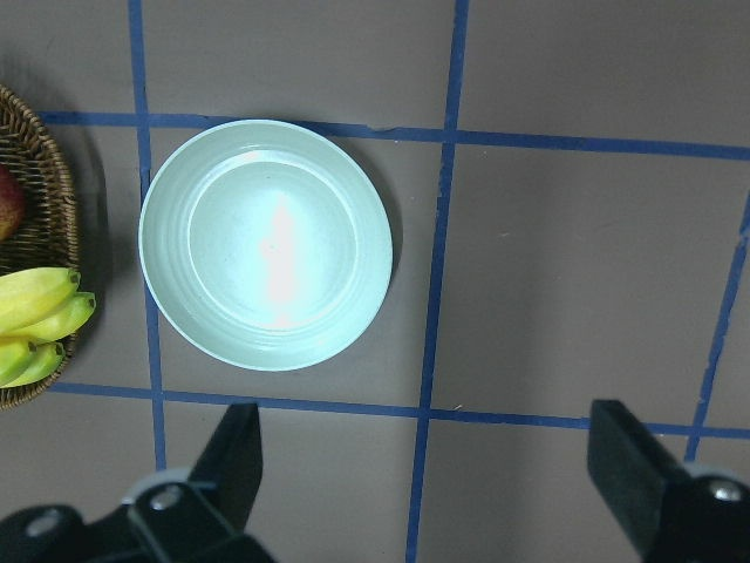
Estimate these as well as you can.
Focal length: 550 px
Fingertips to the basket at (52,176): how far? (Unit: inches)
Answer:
15.5
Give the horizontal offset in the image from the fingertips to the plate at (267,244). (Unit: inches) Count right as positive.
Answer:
-4.4
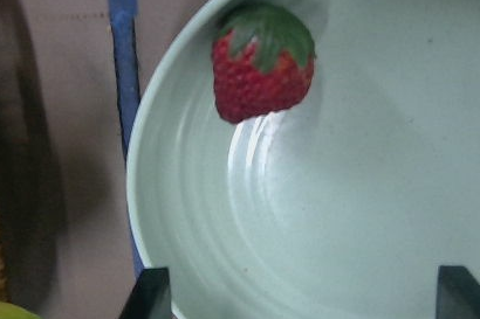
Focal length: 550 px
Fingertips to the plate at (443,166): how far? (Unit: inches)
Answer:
2.7
